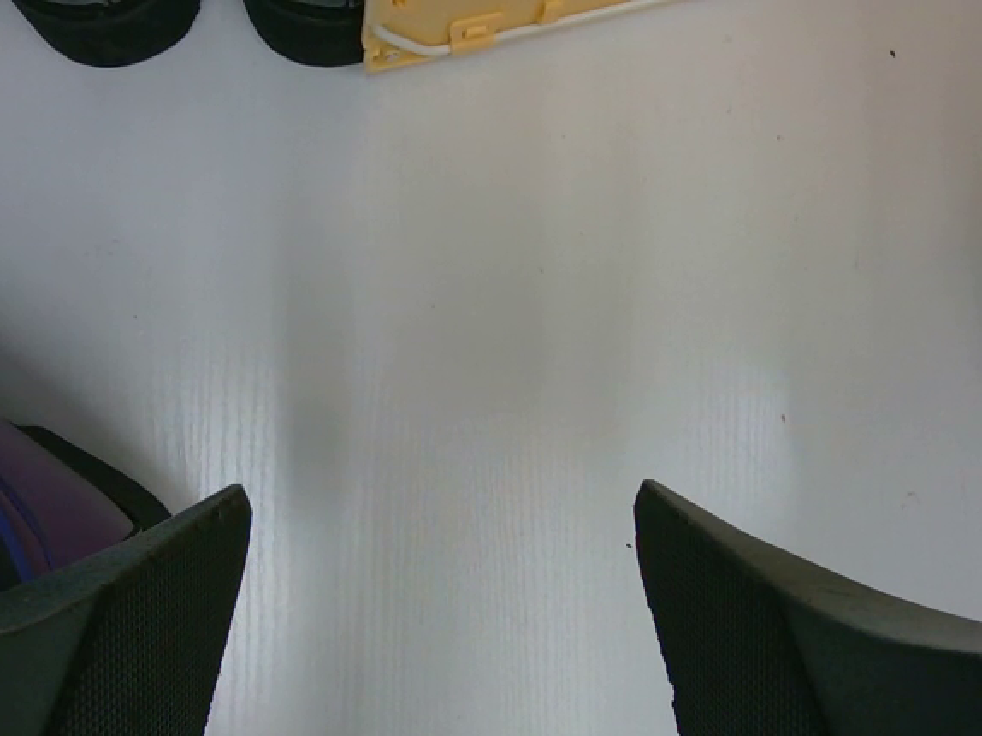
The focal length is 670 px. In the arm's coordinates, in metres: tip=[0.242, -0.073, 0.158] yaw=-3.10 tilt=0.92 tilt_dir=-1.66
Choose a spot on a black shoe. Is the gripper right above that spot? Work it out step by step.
Black shoe: pixel (101, 33)
Where the gripper would land: (383, 466)
Error right in the image ≈ -0.111 m
Error up in the image ≈ 0.167 m
Image right, in the arm's axes = (cos(yaw), sin(yaw)) = (cos(-3.10), sin(-3.10)) = (-0.999, -0.042)
Image up, in the arm's axes = (-sin(yaw), cos(yaw)) = (0.042, -0.999)
Move = error right * image right + error up * image up = -0.111 * (-0.999, -0.042) + 0.167 * (0.042, -0.999) = (0.118, -0.162) m
Goal = tip + move = (0.242, -0.073) + (0.118, -0.162) = (0.360, -0.235) m
Distance to move = sqrt(0.118^2 + (-0.162)^2) = 0.200 m
Lined up (within 0.02 m)? 0.200 >= 0.02, so no
